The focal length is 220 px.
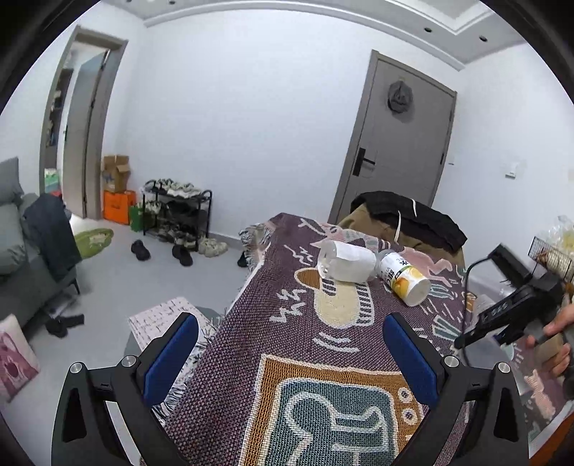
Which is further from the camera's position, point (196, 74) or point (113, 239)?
point (113, 239)

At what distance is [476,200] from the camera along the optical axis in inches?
43.10

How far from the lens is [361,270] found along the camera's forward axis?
382mm

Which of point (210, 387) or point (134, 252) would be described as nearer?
point (210, 387)

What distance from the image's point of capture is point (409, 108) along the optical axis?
1376 millimetres

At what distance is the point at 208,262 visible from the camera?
1.71m

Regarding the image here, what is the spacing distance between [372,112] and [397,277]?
164.0 centimetres

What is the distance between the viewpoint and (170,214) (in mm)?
1676

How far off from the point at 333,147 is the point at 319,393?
5.743 feet

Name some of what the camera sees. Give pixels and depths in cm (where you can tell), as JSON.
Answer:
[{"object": "yellow-and-white cup", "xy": [403, 277], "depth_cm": 36.6}, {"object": "wire basket", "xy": [553, 254]}]

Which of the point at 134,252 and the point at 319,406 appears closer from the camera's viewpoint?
the point at 319,406

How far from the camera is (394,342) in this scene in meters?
0.09

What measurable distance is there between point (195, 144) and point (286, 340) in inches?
75.97

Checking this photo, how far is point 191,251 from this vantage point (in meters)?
1.77

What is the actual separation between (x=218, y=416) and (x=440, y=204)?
202.7cm

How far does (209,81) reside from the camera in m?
1.41

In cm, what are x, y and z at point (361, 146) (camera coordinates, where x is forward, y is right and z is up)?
(157.2, 57.8, 82.7)

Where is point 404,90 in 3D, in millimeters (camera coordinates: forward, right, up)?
(1257, 928, 1284)
